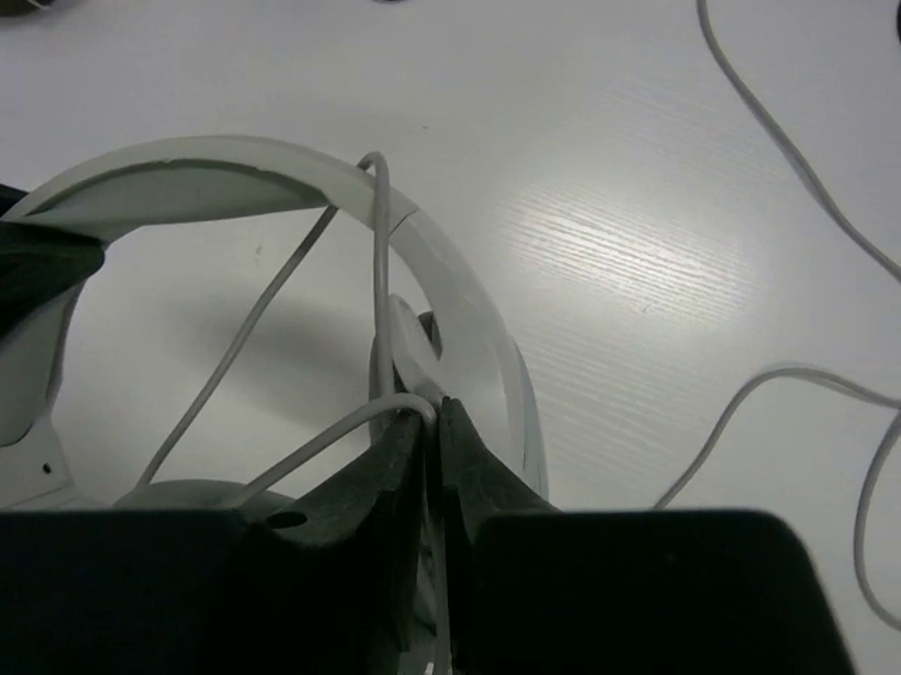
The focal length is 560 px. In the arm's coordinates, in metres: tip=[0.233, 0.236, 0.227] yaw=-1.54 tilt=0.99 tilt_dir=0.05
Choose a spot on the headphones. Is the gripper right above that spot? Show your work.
Headphones: at (458, 352)
Where the gripper would land: (455, 409)
Error right in the image: about 0.007 m
Error up in the image: about 0.019 m
Image right, in the arm's axes = (cos(yaw), sin(yaw)) = (cos(-1.54), sin(-1.54)) = (0.031, -1.000)
Image up, in the arm's axes = (-sin(yaw), cos(yaw)) = (1.000, 0.031)
Move = error right * image right + error up * image up = 0.007 * (0.031, -1.000) + 0.019 * (1.000, 0.031) = (0.019, -0.006) m
Target = tip + move = (0.233, 0.236) + (0.019, -0.006) = (0.252, 0.230) m
Distance to move = sqrt(0.019^2 + (-0.006)^2) = 0.01992 m
Lined up (within 0.02 m)? 0.01992 < 0.02, so yes
